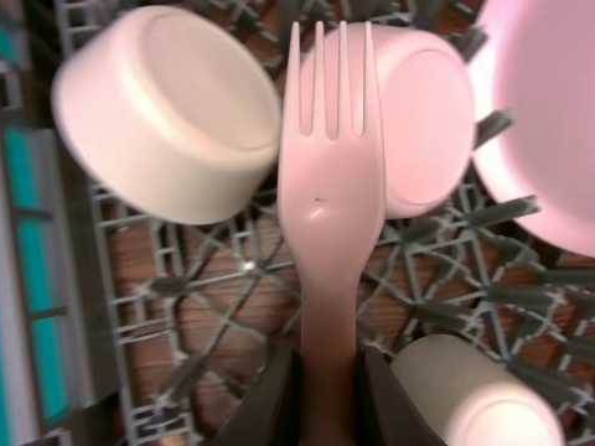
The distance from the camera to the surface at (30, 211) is 216 millimeters.
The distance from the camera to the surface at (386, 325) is 289 millimeters.
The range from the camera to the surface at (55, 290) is 229 millimeters.
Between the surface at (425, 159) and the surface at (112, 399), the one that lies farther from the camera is the surface at (112, 399).
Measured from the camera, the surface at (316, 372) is 89 millimeters away.
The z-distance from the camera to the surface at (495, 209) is 242 millimeters.
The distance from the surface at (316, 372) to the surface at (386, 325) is 213 millimeters.
